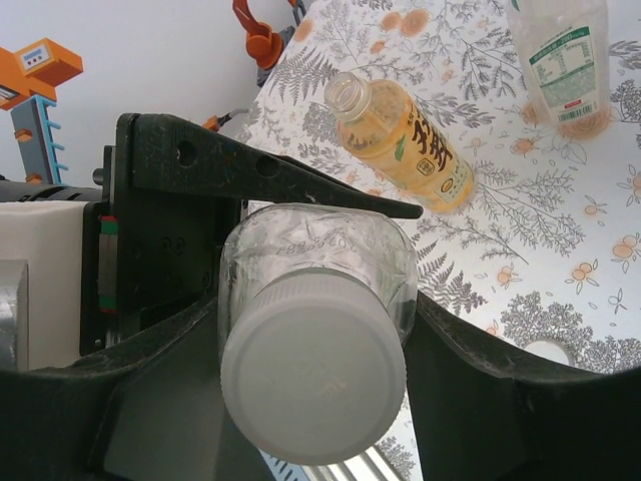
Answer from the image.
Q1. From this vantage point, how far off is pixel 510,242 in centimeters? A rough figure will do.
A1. approximately 38 cm

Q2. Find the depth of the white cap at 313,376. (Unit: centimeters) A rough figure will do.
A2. approximately 9 cm

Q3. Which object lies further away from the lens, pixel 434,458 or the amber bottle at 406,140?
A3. the amber bottle at 406,140

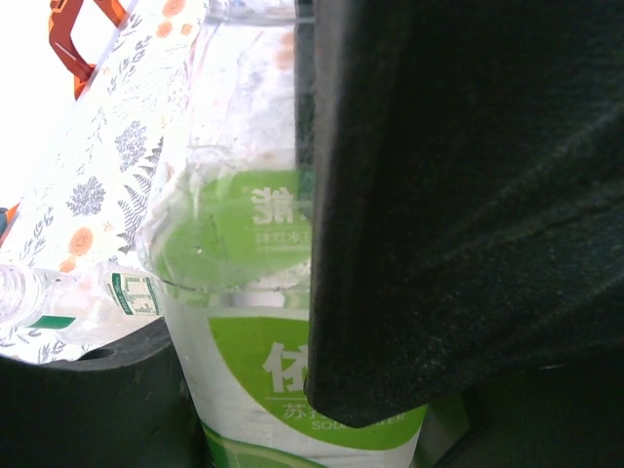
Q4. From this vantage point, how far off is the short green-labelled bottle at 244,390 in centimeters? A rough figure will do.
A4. approximately 7 cm

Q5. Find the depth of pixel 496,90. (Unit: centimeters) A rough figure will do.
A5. approximately 3 cm

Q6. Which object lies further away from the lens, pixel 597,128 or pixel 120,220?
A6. pixel 120,220

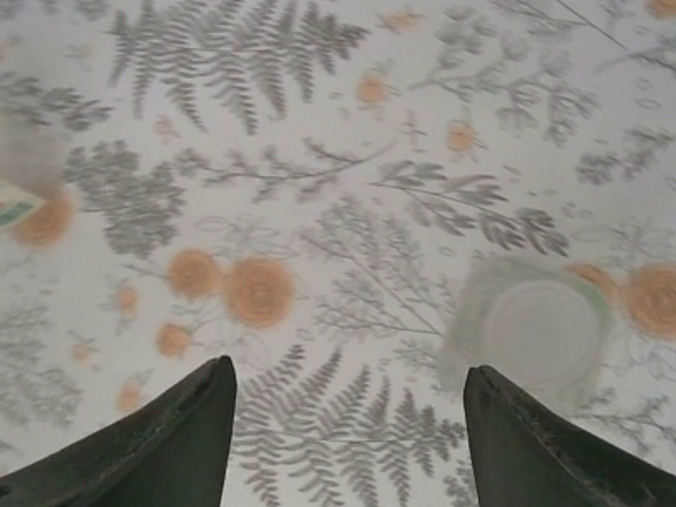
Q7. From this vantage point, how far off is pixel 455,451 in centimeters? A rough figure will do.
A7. approximately 34 cm

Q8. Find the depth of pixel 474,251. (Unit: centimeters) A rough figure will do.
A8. approximately 35 cm

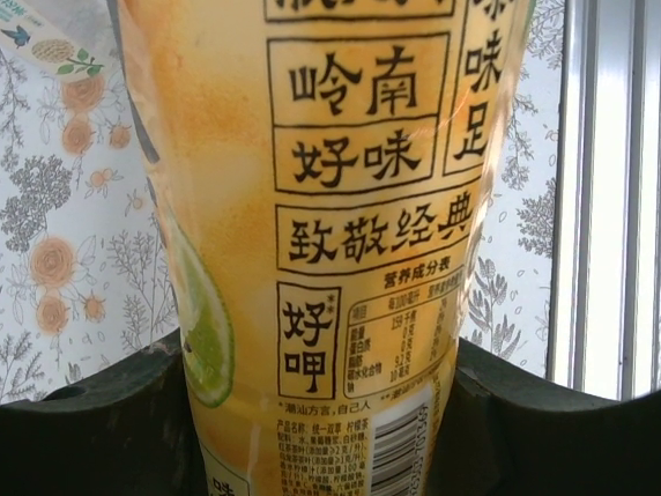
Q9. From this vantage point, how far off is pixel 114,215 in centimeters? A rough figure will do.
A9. approximately 35 cm

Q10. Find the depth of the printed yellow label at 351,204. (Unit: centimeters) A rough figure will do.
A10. approximately 6 cm

